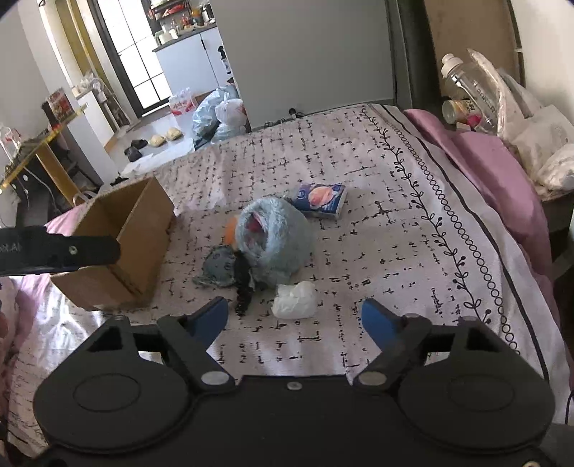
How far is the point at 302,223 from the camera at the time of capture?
30.4 centimetres

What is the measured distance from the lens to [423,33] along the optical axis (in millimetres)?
444

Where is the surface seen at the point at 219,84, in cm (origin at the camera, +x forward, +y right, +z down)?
(227.5, -74.0, -151.1)

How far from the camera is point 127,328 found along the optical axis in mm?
74

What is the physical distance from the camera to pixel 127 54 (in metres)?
2.112

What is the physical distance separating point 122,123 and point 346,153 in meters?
3.302

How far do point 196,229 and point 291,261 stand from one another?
197mm

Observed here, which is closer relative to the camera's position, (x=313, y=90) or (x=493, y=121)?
(x=493, y=121)

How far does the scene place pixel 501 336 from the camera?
0.200 m

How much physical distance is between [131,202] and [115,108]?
3095 millimetres

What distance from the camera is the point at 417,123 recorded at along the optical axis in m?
0.500

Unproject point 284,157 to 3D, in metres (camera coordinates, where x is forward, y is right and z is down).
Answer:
(0.503, -0.019, -0.153)

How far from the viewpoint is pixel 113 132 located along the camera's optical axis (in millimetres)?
2450

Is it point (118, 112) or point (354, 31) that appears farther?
point (118, 112)

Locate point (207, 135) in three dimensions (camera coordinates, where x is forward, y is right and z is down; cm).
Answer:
(161.8, -57.1, -66.6)

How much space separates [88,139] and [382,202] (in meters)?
1.991

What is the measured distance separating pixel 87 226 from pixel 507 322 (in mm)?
631

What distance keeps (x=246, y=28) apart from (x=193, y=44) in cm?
132.0

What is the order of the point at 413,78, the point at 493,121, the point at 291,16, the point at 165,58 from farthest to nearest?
the point at 165,58
the point at 291,16
the point at 413,78
the point at 493,121

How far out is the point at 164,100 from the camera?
2.659 m

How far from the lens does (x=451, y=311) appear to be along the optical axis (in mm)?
234

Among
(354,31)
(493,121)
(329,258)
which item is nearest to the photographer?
(329,258)

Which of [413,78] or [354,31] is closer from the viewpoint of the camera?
[413,78]
